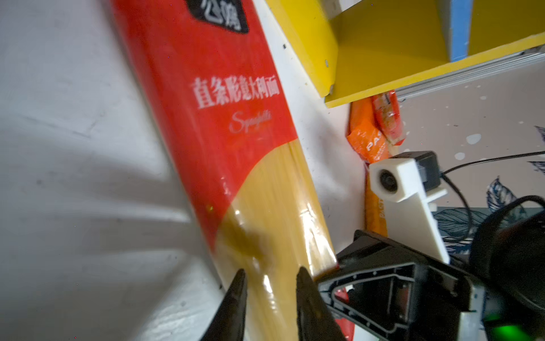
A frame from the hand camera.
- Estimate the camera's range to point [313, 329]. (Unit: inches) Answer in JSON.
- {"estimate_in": 2.4}
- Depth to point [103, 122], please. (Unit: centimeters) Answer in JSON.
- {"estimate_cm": 7.9}
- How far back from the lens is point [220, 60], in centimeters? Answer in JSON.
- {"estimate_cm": 9.3}
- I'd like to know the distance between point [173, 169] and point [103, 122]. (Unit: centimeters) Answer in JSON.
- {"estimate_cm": 3.4}
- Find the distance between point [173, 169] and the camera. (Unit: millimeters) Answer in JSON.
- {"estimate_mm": 101}
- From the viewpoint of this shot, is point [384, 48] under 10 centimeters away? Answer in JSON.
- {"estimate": false}
